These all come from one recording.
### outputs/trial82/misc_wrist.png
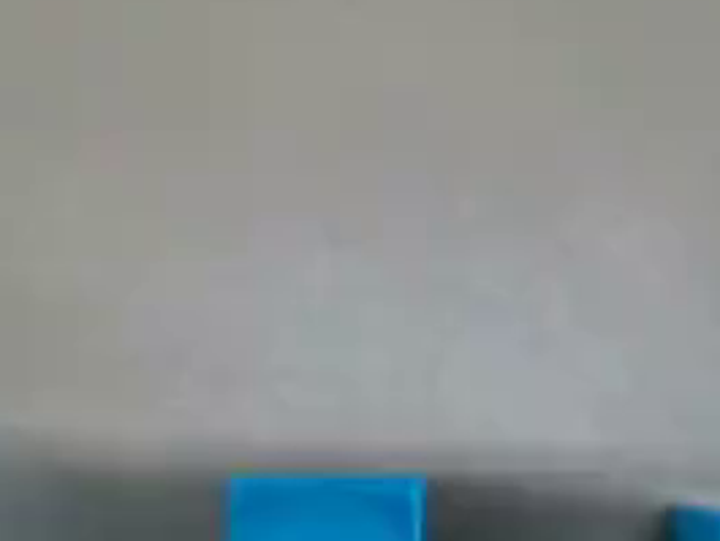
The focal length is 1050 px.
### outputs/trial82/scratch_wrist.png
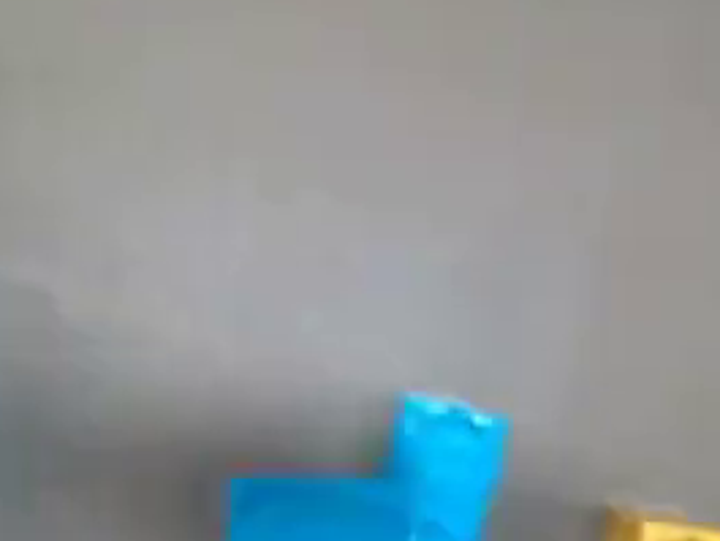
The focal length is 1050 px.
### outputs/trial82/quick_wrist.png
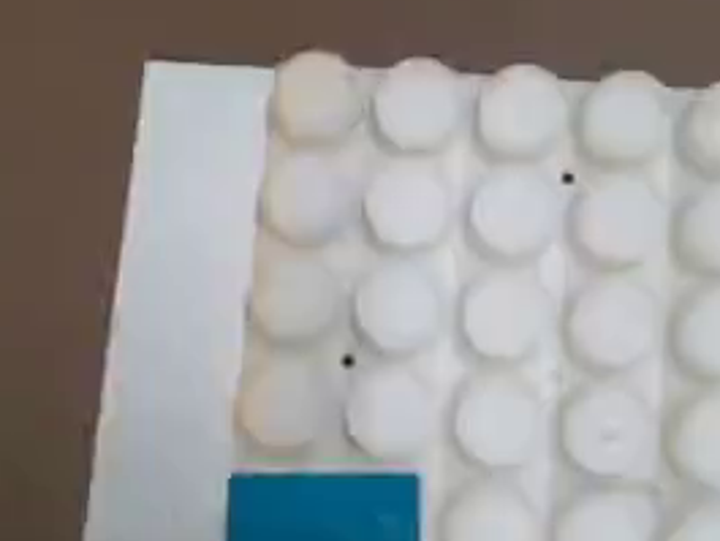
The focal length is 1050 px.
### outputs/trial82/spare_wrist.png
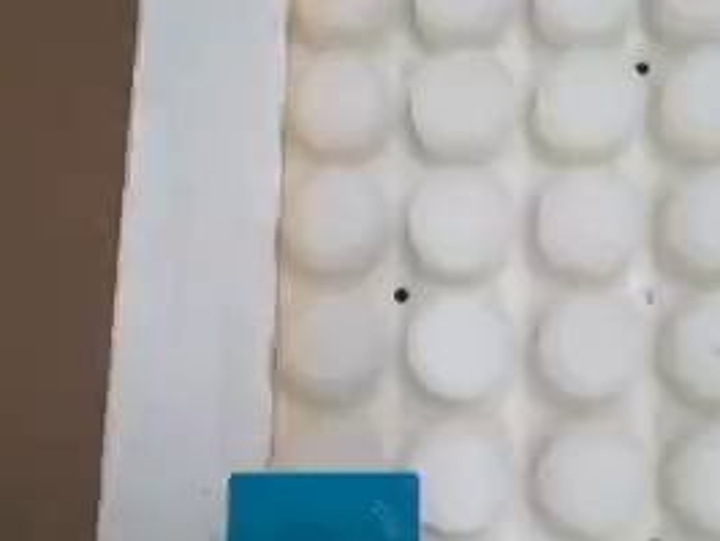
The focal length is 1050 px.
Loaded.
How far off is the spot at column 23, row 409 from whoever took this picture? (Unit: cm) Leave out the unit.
28.2
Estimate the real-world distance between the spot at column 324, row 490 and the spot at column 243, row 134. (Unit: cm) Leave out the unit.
16.8
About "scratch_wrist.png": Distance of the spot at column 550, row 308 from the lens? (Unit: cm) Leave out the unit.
35.5
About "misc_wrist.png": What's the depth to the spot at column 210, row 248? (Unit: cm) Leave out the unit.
21.3
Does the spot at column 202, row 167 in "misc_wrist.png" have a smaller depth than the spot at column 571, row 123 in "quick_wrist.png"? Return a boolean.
True
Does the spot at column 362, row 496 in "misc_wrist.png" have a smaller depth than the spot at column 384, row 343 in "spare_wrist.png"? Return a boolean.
True
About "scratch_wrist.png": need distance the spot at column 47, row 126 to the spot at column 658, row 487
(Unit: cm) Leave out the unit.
23.8
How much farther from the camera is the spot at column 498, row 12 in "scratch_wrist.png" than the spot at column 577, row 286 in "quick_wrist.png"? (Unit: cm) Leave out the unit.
5.2
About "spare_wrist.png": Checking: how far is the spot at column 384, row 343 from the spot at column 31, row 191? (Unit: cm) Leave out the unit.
11.5
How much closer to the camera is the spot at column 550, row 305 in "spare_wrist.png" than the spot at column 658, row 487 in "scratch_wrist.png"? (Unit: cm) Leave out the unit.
9.6
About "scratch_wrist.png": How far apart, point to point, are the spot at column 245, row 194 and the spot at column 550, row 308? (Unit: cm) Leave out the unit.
10.9
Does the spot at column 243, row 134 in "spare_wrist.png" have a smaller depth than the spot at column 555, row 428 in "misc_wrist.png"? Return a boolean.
False
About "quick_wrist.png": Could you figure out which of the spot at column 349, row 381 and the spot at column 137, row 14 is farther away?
spot at column 137, row 14
